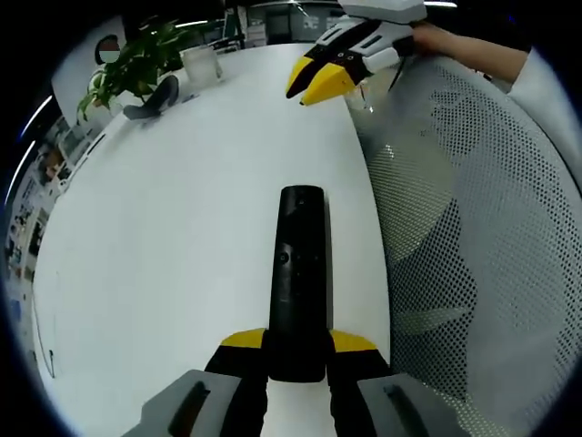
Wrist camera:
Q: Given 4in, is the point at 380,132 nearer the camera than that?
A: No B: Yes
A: A: No
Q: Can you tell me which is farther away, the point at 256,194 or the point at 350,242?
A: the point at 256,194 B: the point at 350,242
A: A: the point at 256,194
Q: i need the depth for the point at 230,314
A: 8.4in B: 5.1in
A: B: 5.1in
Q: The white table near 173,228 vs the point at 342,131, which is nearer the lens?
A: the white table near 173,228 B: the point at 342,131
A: A: the white table near 173,228
